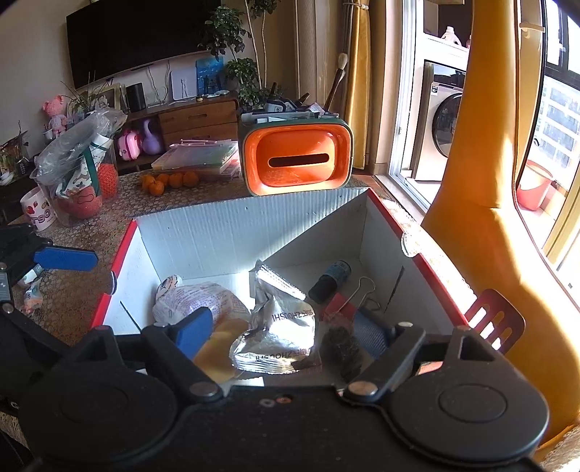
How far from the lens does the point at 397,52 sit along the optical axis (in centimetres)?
110.0

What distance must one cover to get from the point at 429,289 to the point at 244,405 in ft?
0.631

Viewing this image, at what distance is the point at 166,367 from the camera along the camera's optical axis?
0.207 ft

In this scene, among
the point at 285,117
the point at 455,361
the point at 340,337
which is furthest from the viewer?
the point at 285,117

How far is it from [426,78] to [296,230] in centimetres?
155.7

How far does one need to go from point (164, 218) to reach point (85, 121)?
1.305 feet

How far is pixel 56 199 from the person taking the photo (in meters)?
0.436

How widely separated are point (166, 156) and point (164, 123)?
46.72 inches

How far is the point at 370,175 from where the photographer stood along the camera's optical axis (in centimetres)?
164.1

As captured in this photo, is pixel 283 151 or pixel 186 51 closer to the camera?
pixel 283 151

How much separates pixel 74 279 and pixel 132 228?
0.218 metres

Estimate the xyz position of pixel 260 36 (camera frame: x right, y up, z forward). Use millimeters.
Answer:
(-159, 1374, 1361)

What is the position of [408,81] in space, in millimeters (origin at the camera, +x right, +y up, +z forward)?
(705, 945, 1206)

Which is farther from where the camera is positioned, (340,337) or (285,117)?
(285,117)

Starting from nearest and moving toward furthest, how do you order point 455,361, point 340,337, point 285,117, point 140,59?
point 455,361
point 340,337
point 285,117
point 140,59

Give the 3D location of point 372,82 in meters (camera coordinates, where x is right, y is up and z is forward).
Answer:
(0.514, 0.963, 1.307)

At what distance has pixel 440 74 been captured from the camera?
1.169 m

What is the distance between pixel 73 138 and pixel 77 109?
70.26 inches

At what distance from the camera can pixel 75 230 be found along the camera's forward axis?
46.0 centimetres

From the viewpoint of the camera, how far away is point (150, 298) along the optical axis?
29.5cm

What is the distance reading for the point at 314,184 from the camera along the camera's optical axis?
1.535 ft

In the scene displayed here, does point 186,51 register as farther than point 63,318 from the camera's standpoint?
Yes

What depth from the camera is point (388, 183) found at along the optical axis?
5.118 feet
